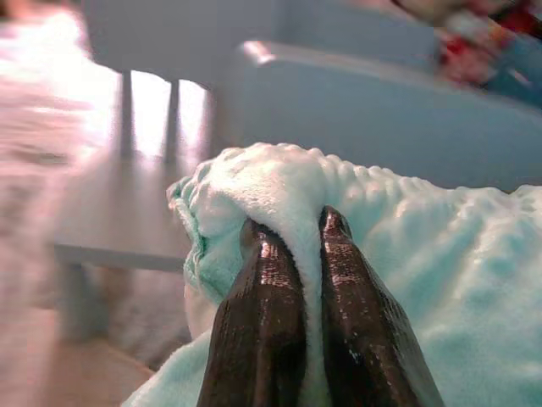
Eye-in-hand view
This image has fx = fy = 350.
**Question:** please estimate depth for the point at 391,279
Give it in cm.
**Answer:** 10.7cm.

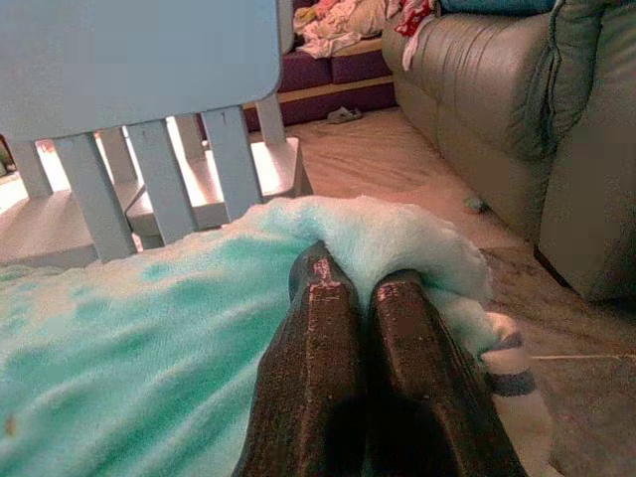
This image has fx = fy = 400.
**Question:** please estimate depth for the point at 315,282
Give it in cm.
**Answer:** 7.7cm.

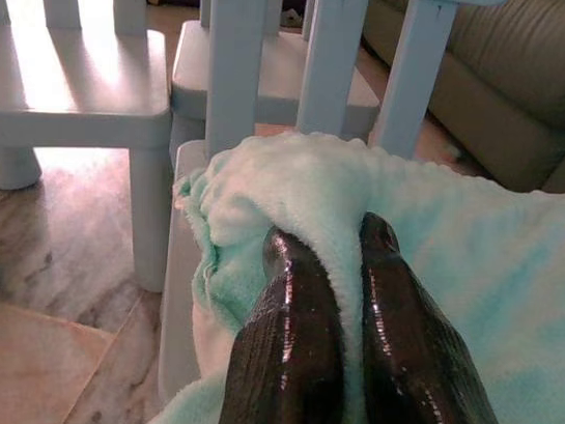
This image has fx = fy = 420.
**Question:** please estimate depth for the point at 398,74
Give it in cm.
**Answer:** 41.1cm.

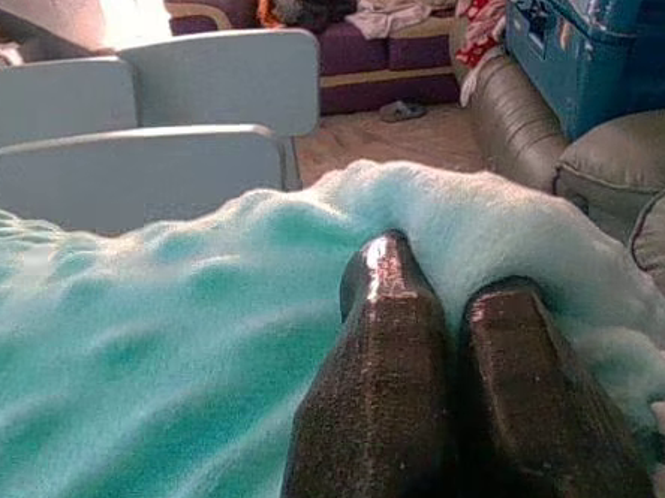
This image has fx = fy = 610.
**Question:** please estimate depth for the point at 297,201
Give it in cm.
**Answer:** 12.7cm.

